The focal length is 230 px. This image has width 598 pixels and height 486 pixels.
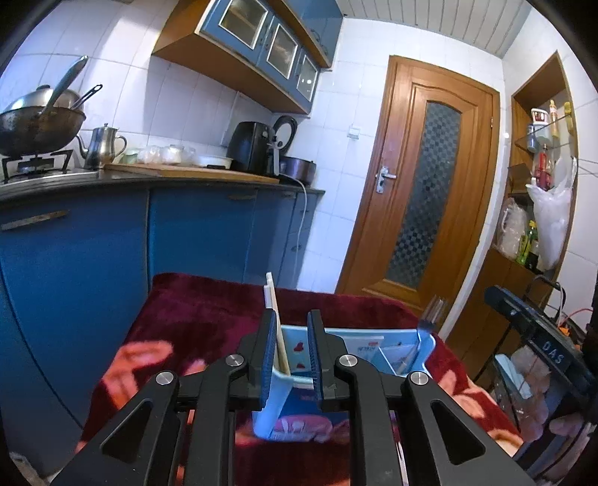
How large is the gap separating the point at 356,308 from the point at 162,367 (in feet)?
1.300

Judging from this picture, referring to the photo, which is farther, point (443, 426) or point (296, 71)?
point (296, 71)

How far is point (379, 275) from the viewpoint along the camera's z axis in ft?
4.897

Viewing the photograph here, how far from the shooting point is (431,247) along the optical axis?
1.330 meters

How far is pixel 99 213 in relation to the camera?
1.083ft

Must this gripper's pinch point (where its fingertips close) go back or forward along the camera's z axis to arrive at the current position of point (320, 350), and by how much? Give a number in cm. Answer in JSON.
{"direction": "back", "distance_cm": 4.8}

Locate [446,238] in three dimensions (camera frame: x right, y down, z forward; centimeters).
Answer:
(99.9, -11.4, 126.8)

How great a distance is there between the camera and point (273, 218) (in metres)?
1.045

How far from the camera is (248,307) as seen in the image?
402mm

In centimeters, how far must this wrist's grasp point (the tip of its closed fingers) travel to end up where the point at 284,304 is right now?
32.1

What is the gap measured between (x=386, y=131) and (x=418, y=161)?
280mm

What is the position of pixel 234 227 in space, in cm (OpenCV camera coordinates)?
(-21.1, -10.1, 79.2)

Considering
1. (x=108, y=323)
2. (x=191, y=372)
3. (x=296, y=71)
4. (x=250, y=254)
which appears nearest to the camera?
(x=191, y=372)

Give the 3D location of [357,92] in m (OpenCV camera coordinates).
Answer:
(0.441, -1.134, 1.262)

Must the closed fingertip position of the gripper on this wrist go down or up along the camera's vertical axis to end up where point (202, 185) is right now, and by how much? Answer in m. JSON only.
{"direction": "up", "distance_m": 0.226}

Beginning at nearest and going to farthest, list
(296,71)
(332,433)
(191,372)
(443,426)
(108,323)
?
(443,426)
(332,433)
(191,372)
(108,323)
(296,71)

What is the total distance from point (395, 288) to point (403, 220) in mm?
467

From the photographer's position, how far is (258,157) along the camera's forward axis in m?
1.079

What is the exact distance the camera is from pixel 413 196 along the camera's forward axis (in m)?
1.300

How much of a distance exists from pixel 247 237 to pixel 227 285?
0.459m

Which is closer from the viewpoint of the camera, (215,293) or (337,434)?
(337,434)

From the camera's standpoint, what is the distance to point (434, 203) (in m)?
1.256

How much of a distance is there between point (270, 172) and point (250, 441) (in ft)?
3.712

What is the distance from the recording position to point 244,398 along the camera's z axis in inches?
2.45

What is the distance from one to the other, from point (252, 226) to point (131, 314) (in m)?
0.565

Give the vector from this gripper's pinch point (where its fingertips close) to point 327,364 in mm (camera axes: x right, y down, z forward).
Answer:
(12, 4, -56)

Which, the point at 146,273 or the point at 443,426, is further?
the point at 146,273
